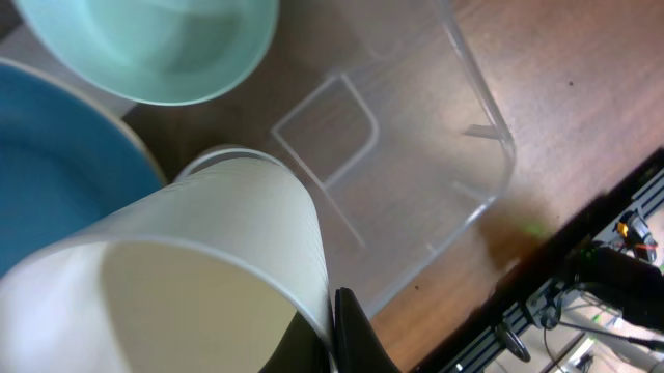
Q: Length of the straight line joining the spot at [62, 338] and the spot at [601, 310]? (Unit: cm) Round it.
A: 55
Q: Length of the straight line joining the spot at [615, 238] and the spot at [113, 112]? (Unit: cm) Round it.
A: 57
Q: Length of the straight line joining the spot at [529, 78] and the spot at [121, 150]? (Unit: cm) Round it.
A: 37
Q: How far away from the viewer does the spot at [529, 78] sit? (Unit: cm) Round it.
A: 34
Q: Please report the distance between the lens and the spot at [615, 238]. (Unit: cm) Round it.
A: 43
